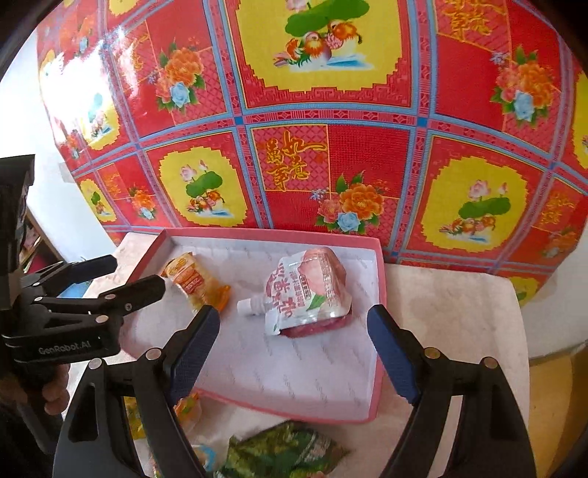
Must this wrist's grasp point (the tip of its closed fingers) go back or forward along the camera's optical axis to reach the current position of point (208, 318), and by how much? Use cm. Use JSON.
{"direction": "back", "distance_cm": 3.6}

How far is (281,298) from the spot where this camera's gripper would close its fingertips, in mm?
60

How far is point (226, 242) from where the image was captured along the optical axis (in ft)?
0.888

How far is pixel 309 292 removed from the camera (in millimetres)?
183

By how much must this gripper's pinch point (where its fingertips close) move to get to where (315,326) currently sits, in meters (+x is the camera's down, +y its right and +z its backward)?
(0.029, 0.016, -0.048)

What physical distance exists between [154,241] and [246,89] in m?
0.224

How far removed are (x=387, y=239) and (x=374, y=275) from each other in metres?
0.040

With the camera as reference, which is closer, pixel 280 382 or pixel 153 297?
pixel 153 297

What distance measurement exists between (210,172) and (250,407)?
0.713 ft

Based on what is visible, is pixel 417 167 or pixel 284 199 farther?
pixel 284 199

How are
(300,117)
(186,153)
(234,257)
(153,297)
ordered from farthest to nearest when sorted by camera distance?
(234,257)
(186,153)
(300,117)
(153,297)

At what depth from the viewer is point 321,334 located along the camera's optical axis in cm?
18.8

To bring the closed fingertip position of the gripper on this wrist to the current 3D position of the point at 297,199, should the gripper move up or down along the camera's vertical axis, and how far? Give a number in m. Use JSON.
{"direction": "up", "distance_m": 0.082}

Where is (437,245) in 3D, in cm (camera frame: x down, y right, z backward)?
(-0.2, 15.1, -20.4)

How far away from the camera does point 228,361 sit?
0.178 meters

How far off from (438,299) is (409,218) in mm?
89

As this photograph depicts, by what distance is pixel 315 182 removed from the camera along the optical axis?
196 millimetres

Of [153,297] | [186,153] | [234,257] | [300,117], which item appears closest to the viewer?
[153,297]

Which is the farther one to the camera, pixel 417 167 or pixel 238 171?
pixel 238 171

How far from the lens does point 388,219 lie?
7.99 inches

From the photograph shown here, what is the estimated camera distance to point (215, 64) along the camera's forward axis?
129 millimetres

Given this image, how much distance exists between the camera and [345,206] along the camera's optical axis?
0.676ft

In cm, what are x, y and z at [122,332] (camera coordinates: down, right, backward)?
(10.4, -20.9, -20.1)

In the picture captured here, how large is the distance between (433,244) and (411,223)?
38 millimetres

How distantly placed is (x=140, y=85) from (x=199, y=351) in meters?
0.247

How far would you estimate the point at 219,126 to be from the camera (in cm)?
17.3

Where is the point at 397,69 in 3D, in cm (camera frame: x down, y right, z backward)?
(-12.0, 7.0, -10.6)
